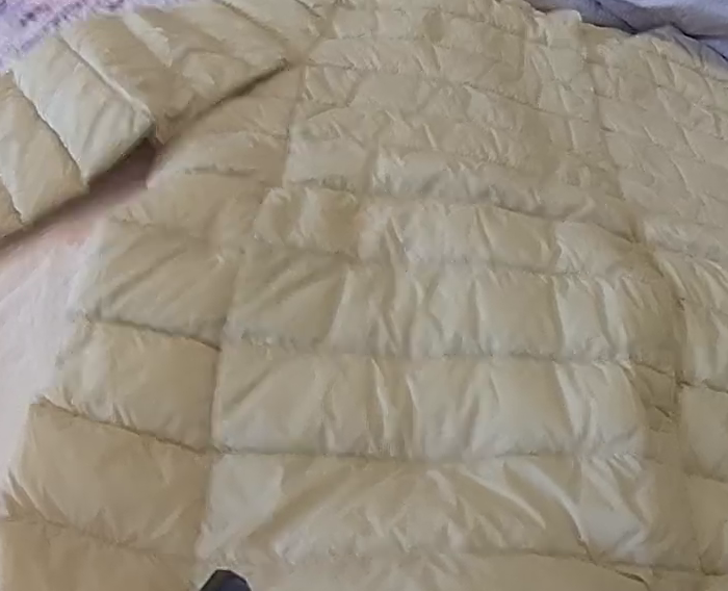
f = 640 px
1. In this picture, how far from the camera is point (685, 118)?
1: 45.2 centimetres
2: 90.1 centimetres
3: 179.4 centimetres
4: 357.6 centimetres
1: 45.2 centimetres
2. What's the depth of point (446, 511) in this frame?
1: 47.5 centimetres
2: 225.1 centimetres
3: 103.4 centimetres
4: 21.8 centimetres
4: 21.8 centimetres
3. does point (241, 249) sit further than 50 centimetres away from the lens
1: Yes
2: No
2: No
4. point (577, 70) vs point (605, 249), which is further away
1: point (605, 249)
2: point (577, 70)
2: point (577, 70)
5. Range to point (463, 8)?
1: 26.5 centimetres
2: 142.6 centimetres
3: 46.5 centimetres
4: 81.4 centimetres
3: 46.5 centimetres
6. From the viewpoint of this shot, is point (430, 175) under 20 centimetres away?
1: No
2: Yes
1: No
